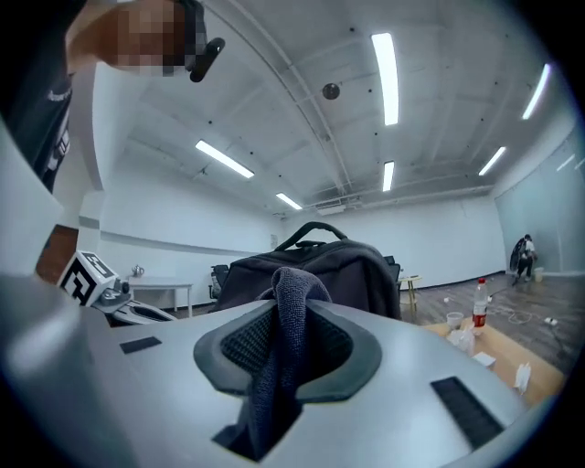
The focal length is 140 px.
i need the depth for pixel (167, 247)
Roughly is fine. 8 ft
Say which is nearer to the lens: pixel (202, 122) or pixel (174, 210). pixel (202, 122)
Tell me how far it is between pixel (173, 235) and pixel (363, 179). Roughly is fine. 18 ft
Estimate the distance that separates pixel (202, 122) and pixel (176, 246). Roughly is fine. 8 ft
